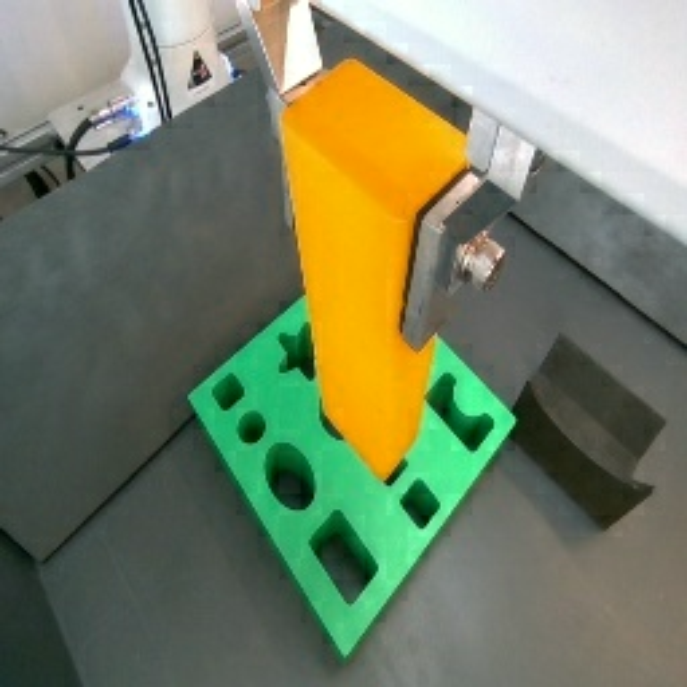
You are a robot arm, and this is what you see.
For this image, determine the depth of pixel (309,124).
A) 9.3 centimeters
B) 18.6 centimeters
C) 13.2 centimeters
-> C
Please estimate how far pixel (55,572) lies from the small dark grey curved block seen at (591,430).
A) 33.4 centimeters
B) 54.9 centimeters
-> B
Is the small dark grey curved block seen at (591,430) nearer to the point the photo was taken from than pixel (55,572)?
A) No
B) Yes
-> A
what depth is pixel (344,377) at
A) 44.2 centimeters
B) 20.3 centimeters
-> B
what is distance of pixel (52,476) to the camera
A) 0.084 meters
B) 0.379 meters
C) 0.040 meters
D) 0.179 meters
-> B
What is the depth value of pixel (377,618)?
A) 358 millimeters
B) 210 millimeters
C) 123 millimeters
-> A
